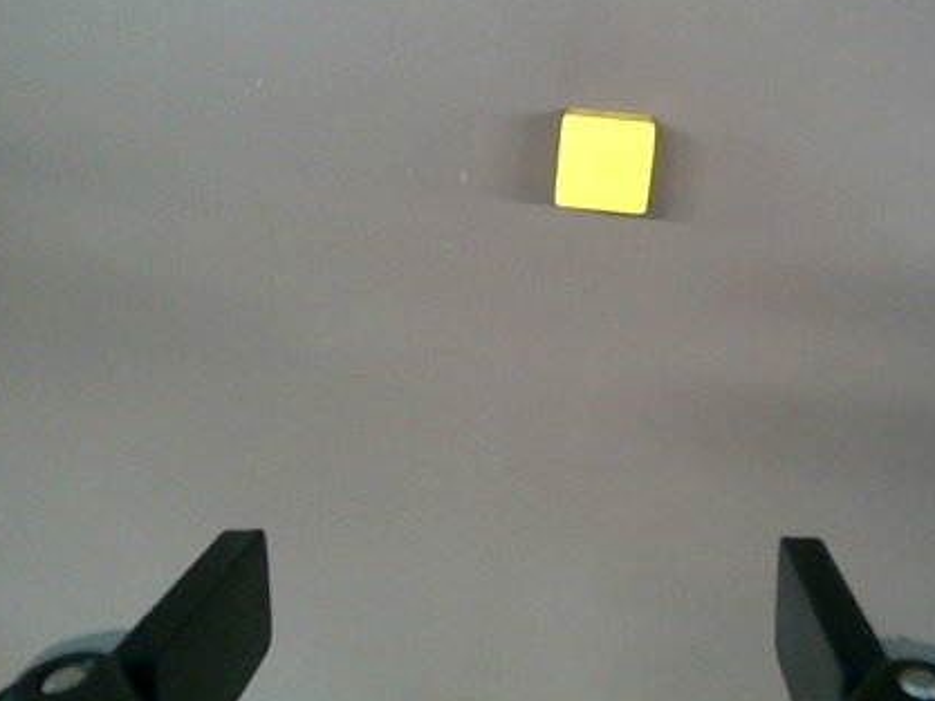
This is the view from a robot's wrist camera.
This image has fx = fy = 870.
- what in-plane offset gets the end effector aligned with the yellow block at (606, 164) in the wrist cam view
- 0.023 m to the right, 0.066 m up
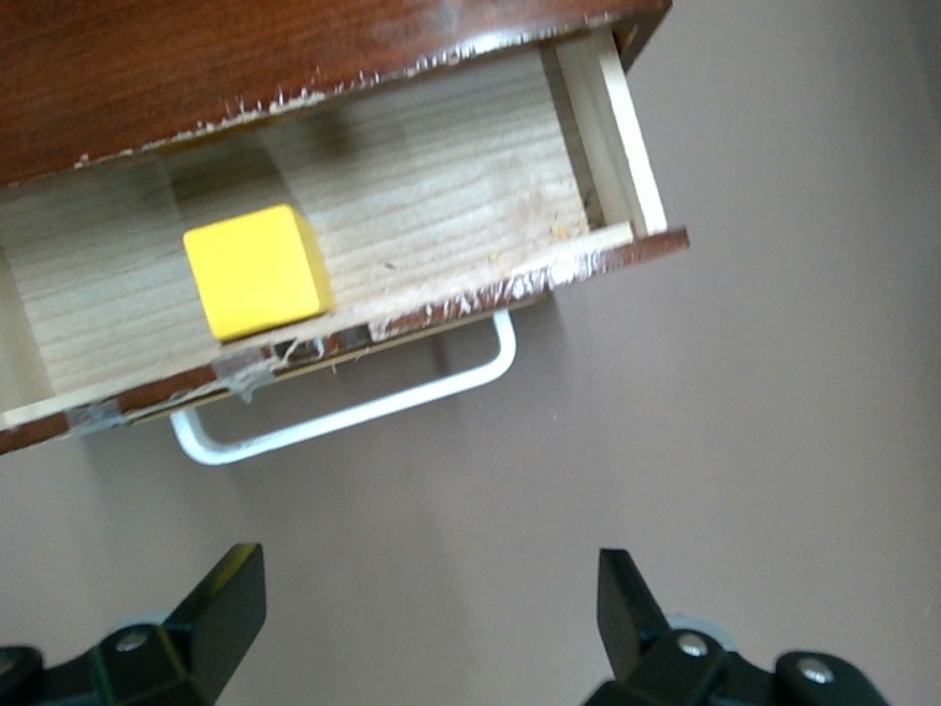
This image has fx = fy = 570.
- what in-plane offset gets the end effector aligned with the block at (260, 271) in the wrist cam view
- 0.084 m to the left, 0.086 m up
